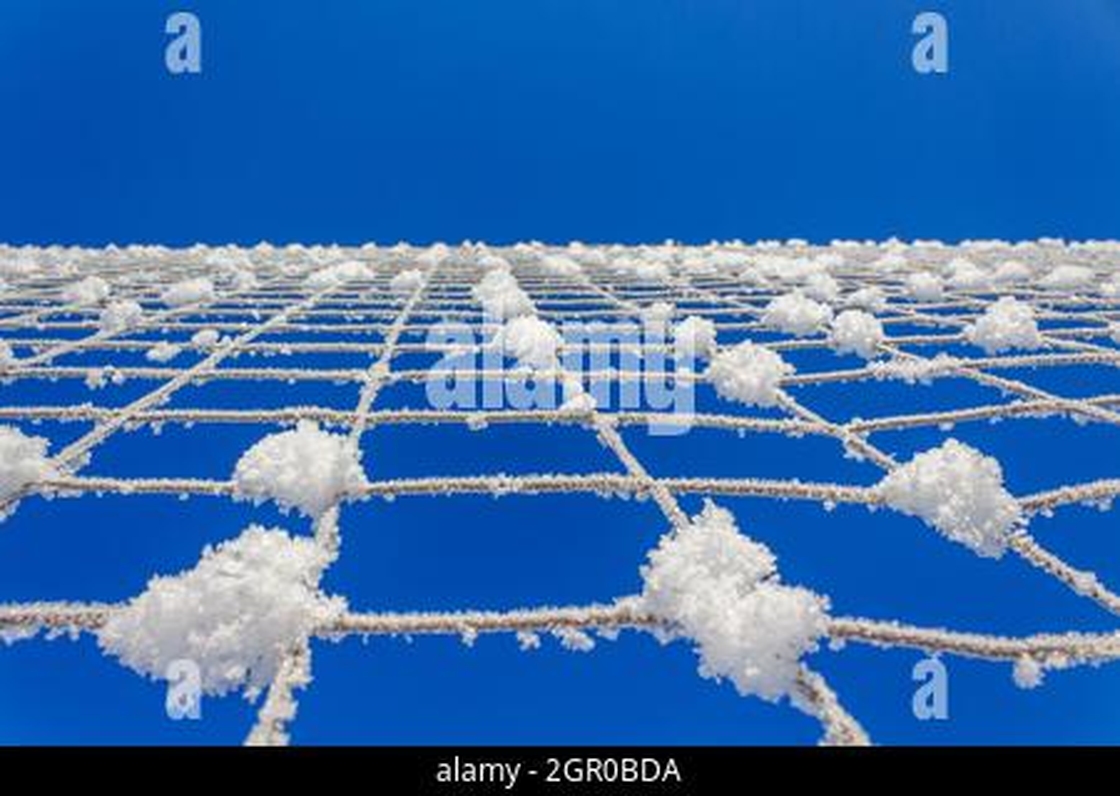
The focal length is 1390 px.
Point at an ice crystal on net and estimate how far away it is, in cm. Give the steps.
Pixel: (227, 613)
Opposite edges: (108, 652), (327, 563)
Size in the image = √((327 - 108)² + (652 - 563)²) = 236 px
Actual size ≈ 4.5 cm
Distance = focal length × actual size / size in the image = 1390 × 4.5 / 236 = 26.5 cm
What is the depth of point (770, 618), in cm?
25.6
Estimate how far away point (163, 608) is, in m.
0.263
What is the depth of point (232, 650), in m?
0.257
